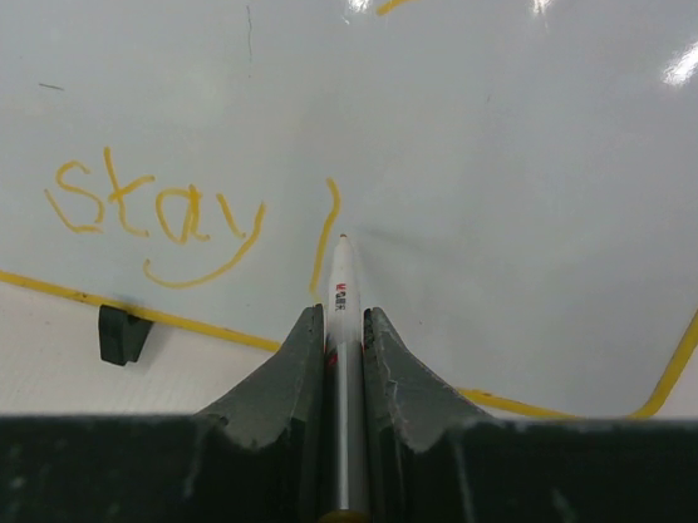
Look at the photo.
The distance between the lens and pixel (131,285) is 27.1 centimetres.
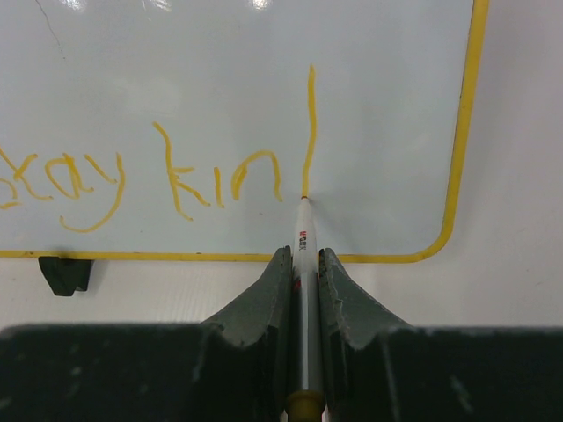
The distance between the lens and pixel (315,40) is 16.9 centimetres.
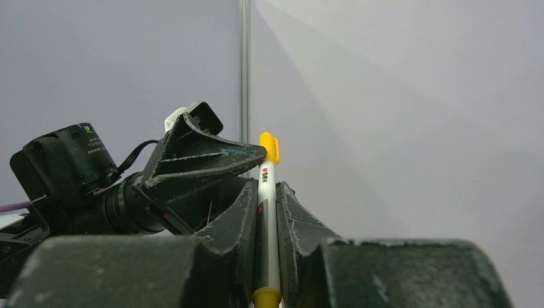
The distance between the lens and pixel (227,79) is 95.8 centimetres.
